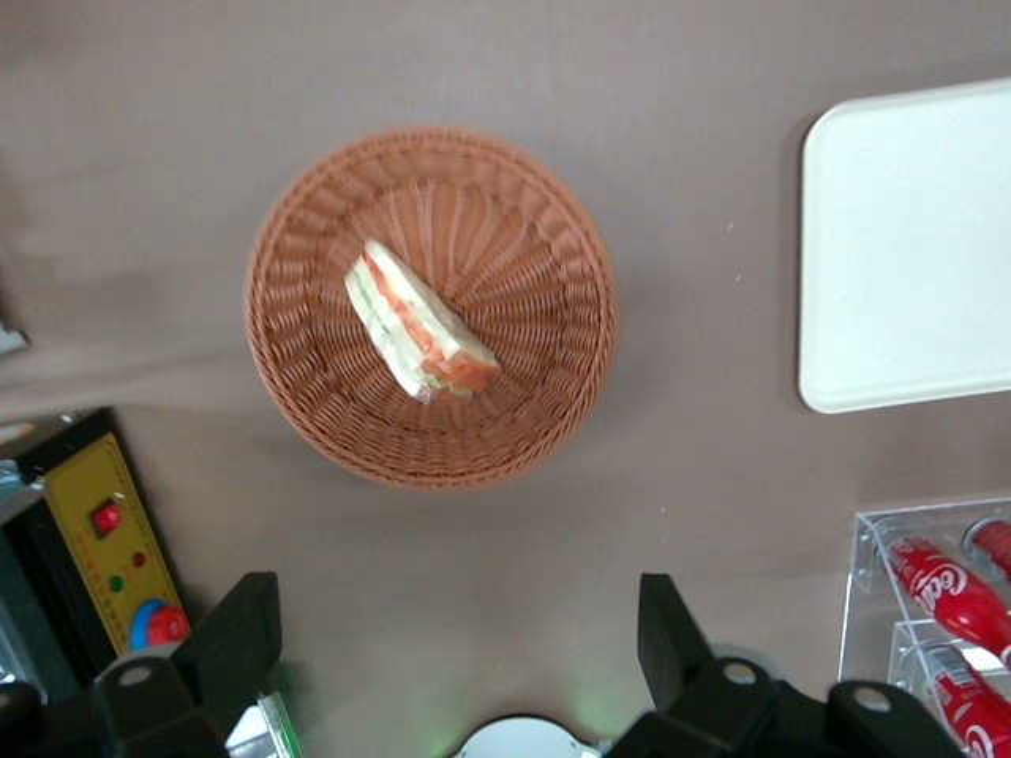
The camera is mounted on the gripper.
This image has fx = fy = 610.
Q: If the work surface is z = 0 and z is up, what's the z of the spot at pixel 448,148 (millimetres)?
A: approximately 49 mm
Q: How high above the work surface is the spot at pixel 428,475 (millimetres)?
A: approximately 54 mm
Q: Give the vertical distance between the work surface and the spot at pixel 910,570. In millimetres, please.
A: approximately 68 mm
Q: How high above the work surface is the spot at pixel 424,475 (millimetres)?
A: approximately 55 mm
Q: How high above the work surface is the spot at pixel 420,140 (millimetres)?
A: approximately 51 mm
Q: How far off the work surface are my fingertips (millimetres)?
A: approximately 394 mm
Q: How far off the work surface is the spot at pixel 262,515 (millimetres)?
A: approximately 0 mm
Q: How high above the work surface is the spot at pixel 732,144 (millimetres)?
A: approximately 0 mm
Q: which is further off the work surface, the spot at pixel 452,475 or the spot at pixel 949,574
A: the spot at pixel 949,574
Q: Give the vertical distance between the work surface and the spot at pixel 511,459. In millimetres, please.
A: approximately 53 mm
